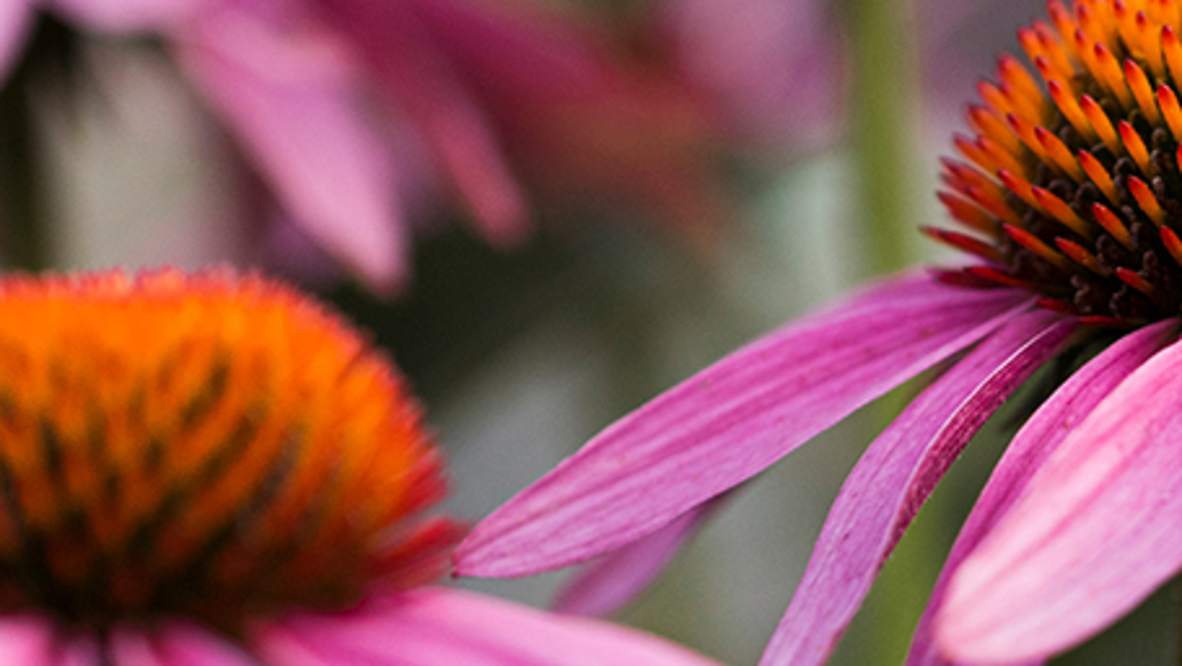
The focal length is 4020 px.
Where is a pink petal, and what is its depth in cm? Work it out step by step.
Pixel: (732, 421)
Edges: (460, 566), (1007, 291)
Size in the image = √((1007 − 460)² + (566 − 291)²) = 612 px
True size ≈ 3.4 cm
Distance = focal length × true size ÷ size in the image = 4020 × 3.4 ÷ 612 = 22.3 cm
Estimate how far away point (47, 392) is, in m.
0.204
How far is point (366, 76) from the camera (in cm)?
32.3
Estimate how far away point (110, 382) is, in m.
0.206
